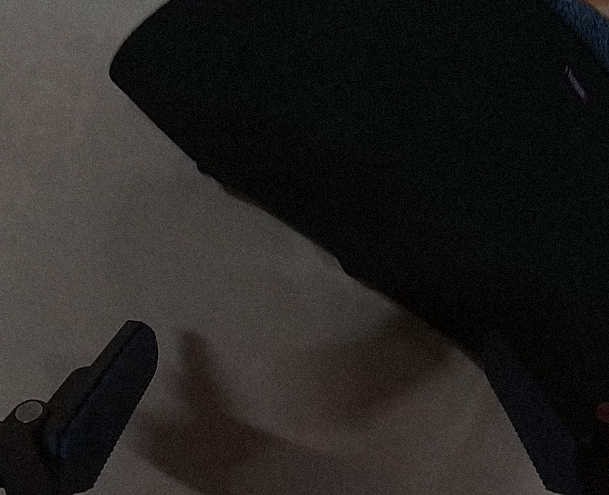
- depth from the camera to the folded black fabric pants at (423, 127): 0.142 metres.
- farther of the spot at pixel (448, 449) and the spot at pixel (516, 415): The spot at pixel (448, 449).
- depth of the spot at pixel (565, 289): 0.149 metres.
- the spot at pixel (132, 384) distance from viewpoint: 0.099 metres.
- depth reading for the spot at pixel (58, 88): 0.137 metres.
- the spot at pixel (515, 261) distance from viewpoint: 0.147 metres.
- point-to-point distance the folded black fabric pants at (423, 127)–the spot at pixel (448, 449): 0.141 metres.
